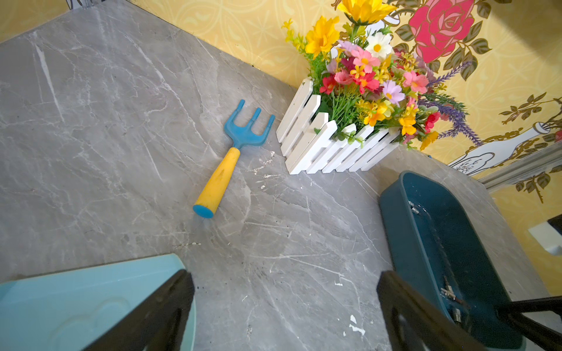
[request] Estimate the straight-line distance from the gripper tips to the pale blue scoop at <76, 297>. (Unit: inches)
[reply] 7.4
